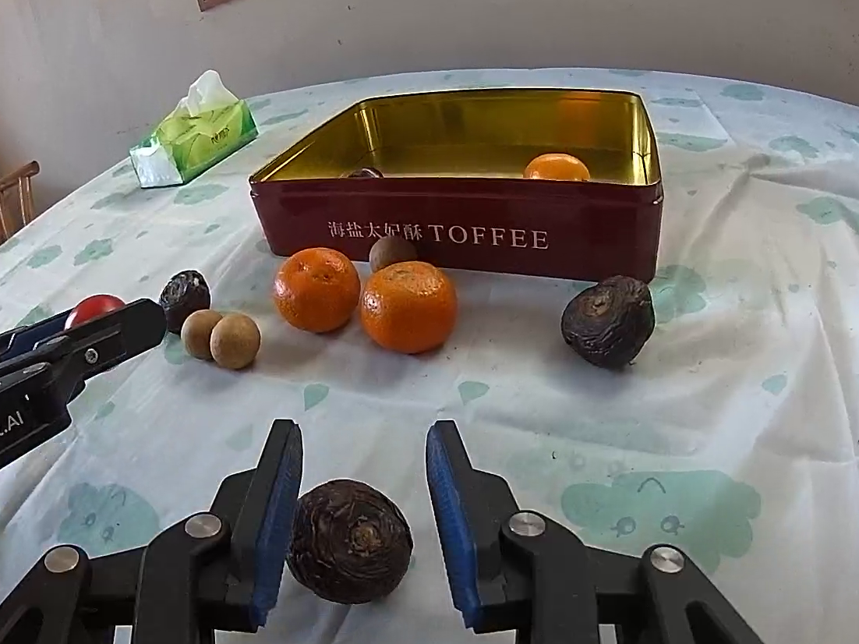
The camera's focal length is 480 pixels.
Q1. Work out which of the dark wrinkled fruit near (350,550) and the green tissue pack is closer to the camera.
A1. dark wrinkled fruit

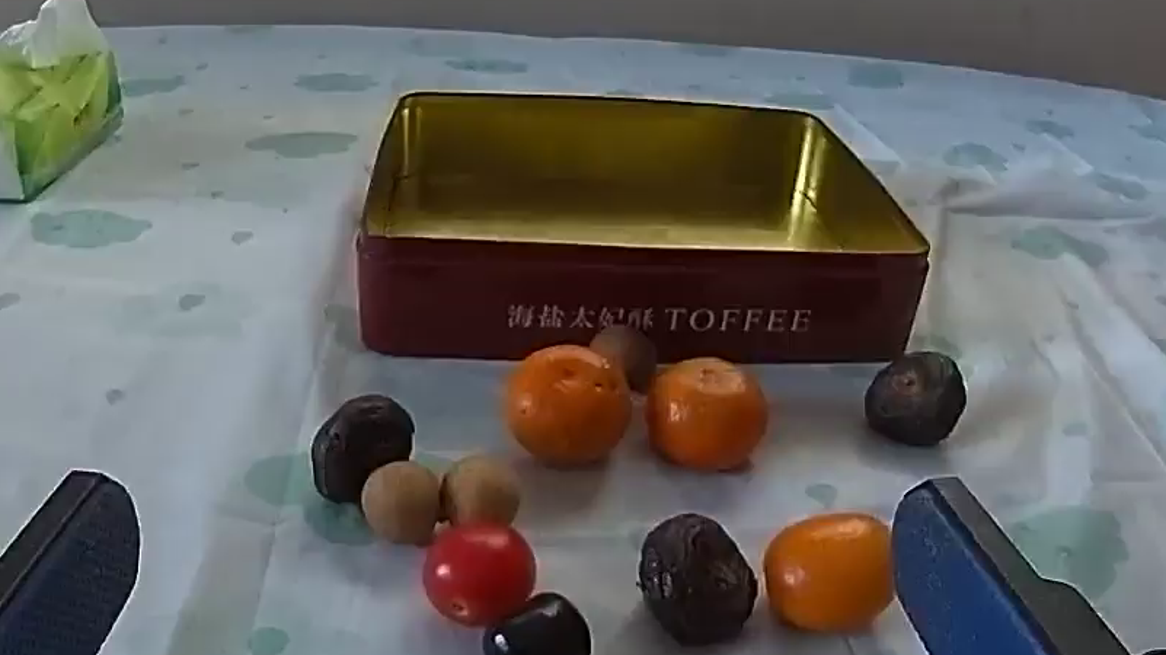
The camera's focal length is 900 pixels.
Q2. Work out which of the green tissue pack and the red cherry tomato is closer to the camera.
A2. red cherry tomato

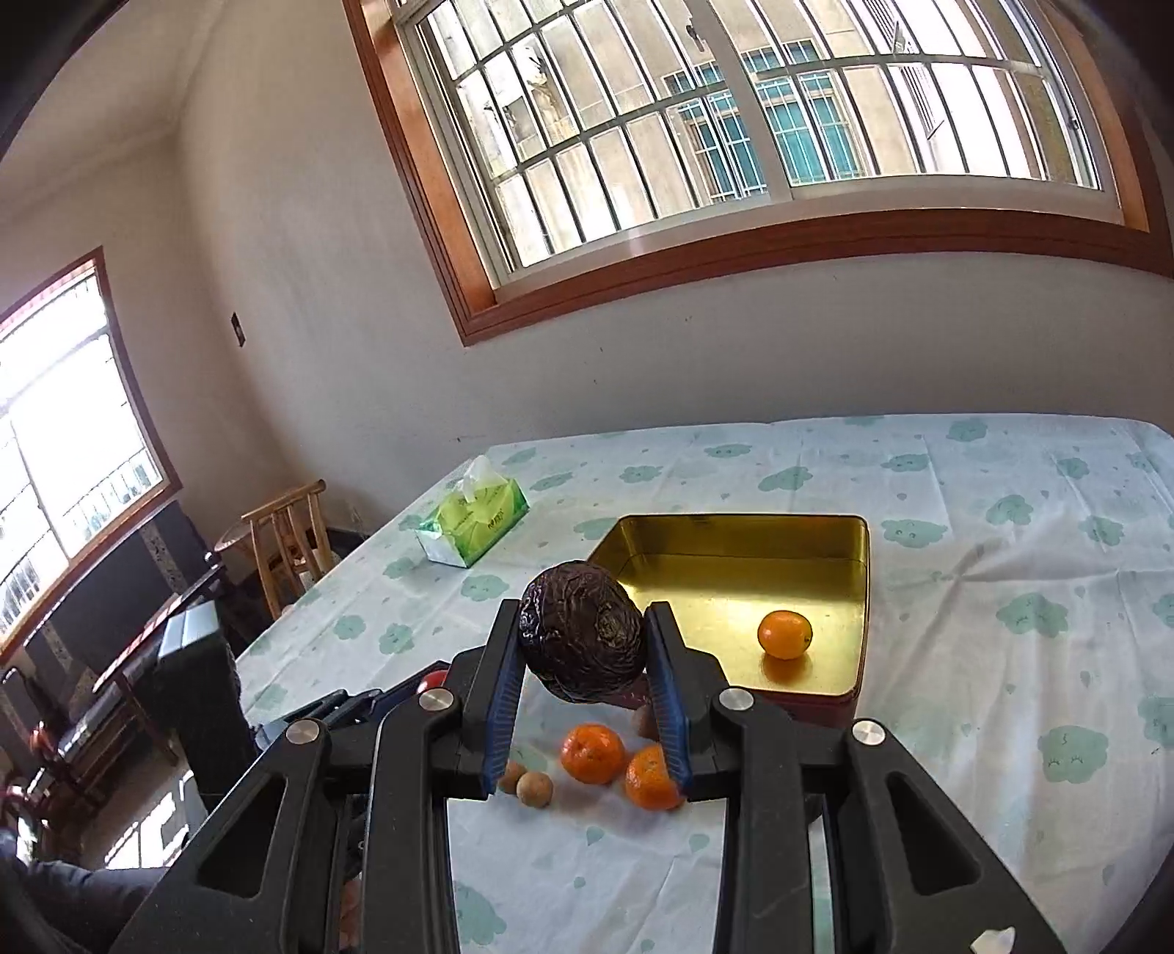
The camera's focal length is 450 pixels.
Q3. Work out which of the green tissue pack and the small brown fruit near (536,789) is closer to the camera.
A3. small brown fruit

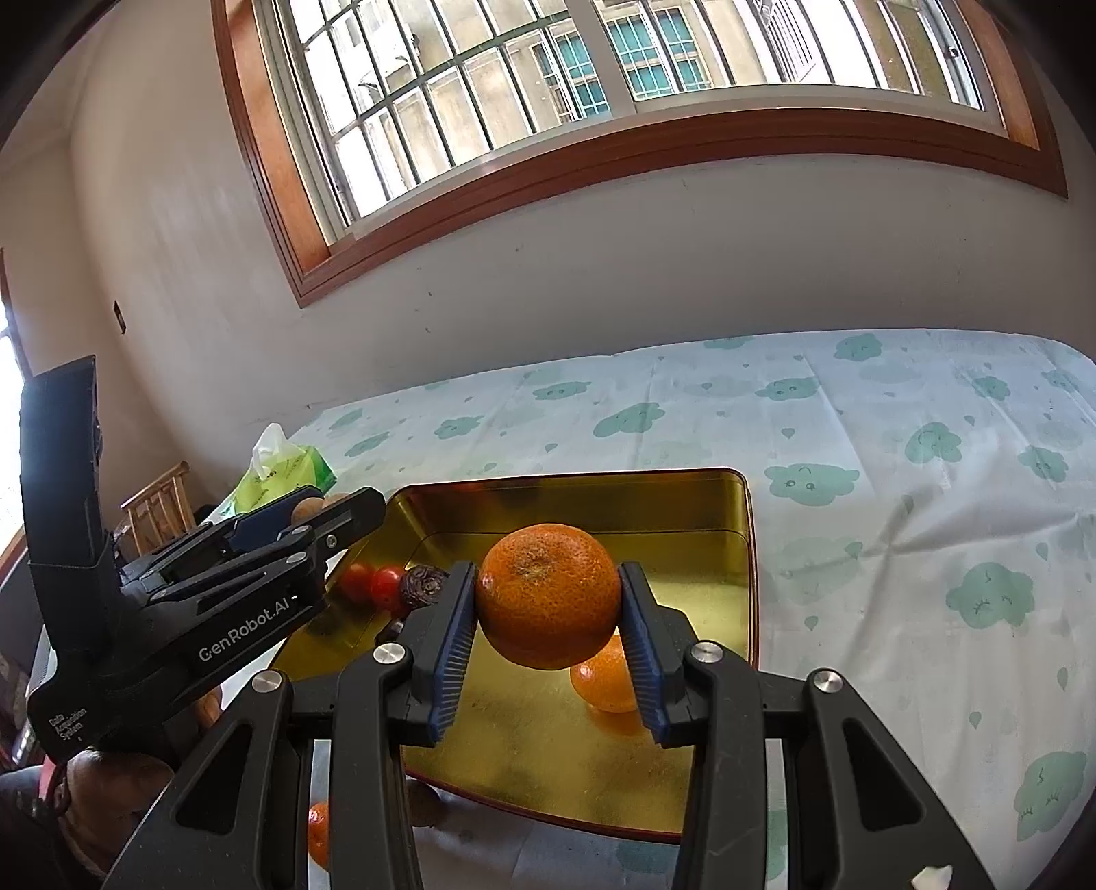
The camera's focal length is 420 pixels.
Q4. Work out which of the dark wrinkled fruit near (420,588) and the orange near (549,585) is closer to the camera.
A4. orange

